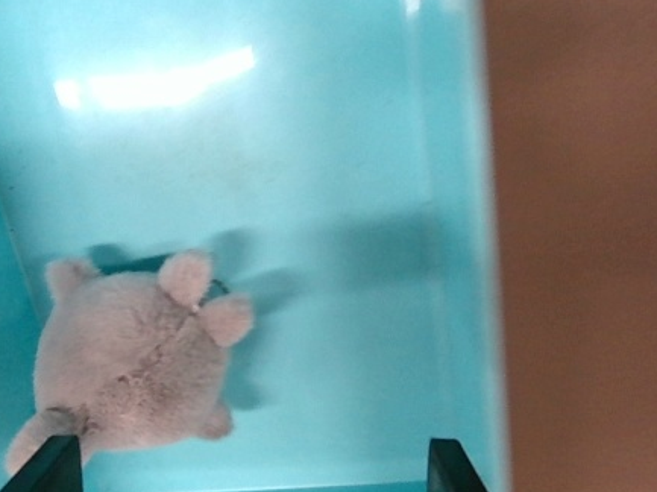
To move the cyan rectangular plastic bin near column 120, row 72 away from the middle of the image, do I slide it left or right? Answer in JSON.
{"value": "left"}
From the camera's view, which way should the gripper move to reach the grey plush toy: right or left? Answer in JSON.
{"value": "left"}
